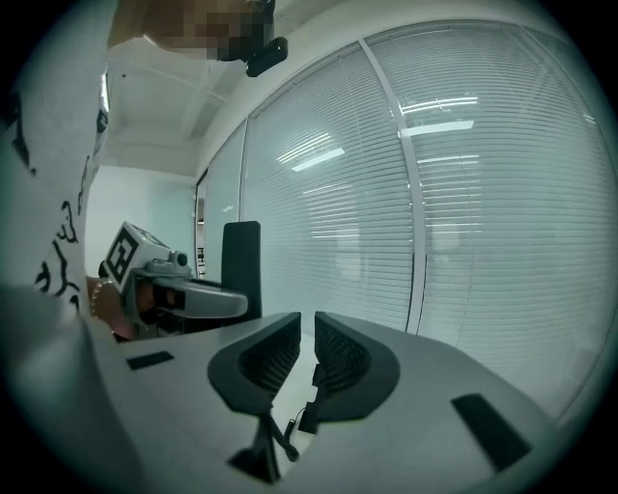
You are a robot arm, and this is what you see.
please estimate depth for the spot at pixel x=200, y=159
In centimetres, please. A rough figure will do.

Around 212 cm.

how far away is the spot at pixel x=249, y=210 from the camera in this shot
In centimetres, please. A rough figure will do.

Close to 93 cm.

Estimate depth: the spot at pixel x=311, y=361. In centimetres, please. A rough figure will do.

Somewhere near 47 cm.

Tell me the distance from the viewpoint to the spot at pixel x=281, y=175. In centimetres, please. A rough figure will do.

Somewhere near 74 cm.

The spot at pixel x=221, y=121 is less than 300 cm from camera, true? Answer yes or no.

Yes.

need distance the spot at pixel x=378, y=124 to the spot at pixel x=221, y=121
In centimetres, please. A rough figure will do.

My estimate is 228 cm.

